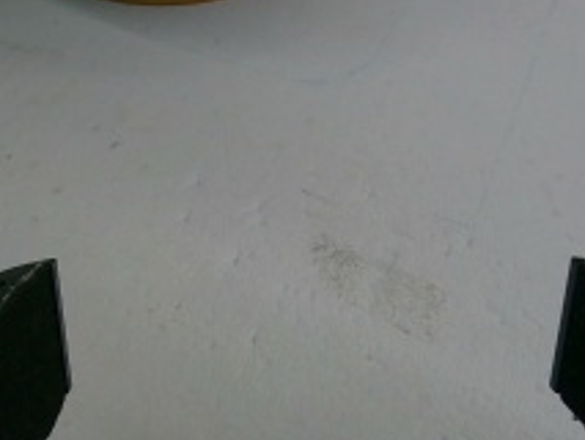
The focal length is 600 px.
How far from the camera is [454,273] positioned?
0.710 ft

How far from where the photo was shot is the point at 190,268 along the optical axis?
21.2 centimetres

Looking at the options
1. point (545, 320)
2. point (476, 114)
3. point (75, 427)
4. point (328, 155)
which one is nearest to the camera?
point (75, 427)

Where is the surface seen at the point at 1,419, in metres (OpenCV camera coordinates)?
(-0.037, 0.025, 0.072)

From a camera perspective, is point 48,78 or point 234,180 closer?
point 234,180

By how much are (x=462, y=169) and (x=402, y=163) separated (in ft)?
0.081

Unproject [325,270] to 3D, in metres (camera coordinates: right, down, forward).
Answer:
(0.011, 0.018, 0.214)

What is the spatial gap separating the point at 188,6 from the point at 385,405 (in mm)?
240

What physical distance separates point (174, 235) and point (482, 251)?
4.46 inches

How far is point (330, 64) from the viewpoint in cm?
29.7

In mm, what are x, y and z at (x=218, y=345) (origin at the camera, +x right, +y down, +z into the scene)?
(-24, 41, 191)

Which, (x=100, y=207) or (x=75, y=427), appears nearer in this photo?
(x=75, y=427)

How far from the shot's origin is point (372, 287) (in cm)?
21.0

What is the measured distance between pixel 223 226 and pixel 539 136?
0.474 ft

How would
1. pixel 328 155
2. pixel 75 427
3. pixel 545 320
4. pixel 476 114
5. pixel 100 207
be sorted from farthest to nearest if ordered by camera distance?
pixel 476 114 > pixel 328 155 > pixel 100 207 > pixel 545 320 > pixel 75 427

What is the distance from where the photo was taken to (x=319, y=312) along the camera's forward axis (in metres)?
0.202

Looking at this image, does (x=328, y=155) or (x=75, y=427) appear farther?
(x=328, y=155)

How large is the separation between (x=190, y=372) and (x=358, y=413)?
0.174 ft

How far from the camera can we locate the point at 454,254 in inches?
8.74

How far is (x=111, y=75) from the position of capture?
284 mm

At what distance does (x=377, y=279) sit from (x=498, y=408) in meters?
0.057

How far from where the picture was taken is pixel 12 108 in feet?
0.868

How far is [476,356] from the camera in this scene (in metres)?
0.194
